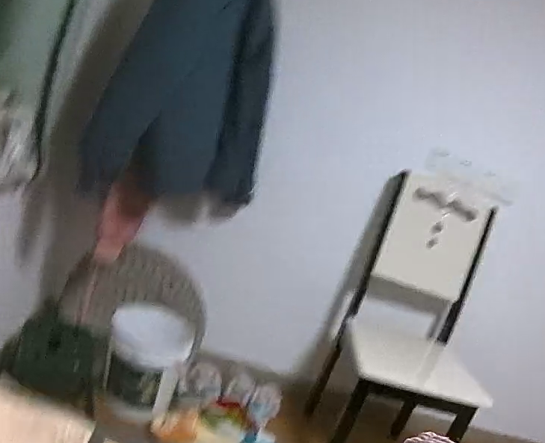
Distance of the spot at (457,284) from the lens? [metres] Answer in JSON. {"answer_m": 1.822}
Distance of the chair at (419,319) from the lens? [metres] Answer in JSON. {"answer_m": 1.896}
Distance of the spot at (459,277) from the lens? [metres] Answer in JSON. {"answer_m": 1.820}
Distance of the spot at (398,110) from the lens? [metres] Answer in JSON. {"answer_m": 1.785}
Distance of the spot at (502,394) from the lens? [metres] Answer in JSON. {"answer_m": 1.974}
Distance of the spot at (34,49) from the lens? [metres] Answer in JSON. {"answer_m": 1.234}
